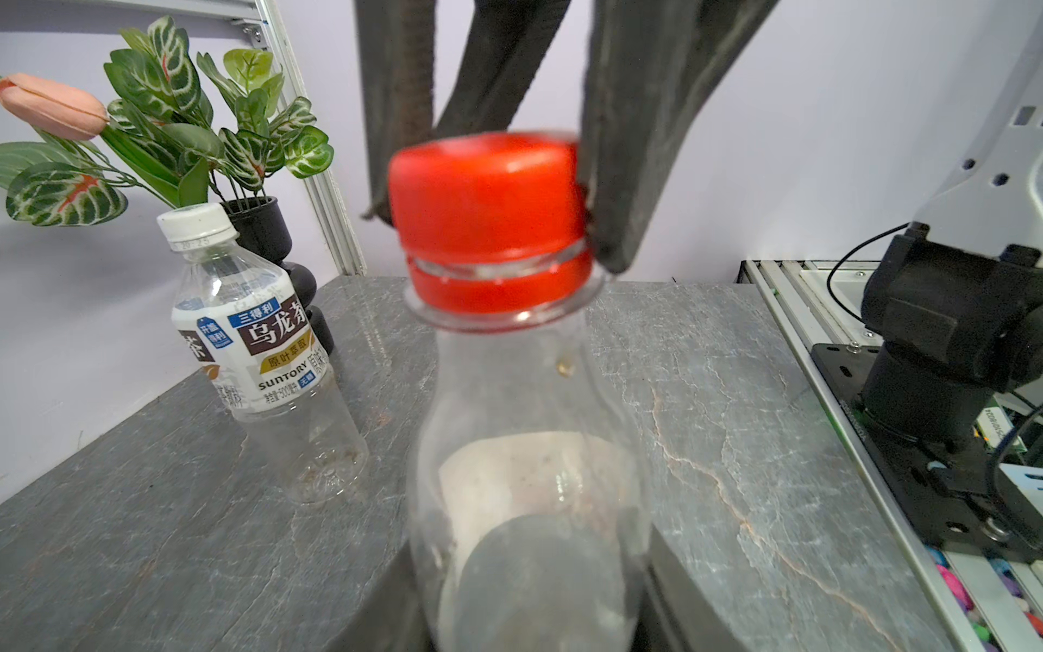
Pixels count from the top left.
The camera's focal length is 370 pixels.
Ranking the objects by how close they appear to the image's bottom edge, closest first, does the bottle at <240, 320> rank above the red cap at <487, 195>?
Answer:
Yes
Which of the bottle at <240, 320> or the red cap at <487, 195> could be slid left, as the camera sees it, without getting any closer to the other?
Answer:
The bottle
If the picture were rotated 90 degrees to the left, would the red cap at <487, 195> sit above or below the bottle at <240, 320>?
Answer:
Above
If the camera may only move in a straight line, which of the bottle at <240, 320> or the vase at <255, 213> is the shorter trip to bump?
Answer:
The bottle
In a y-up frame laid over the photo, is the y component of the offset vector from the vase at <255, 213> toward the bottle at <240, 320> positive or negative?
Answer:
Negative
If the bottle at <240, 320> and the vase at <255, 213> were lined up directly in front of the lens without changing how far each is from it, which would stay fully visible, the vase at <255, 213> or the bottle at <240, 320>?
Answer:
The bottle
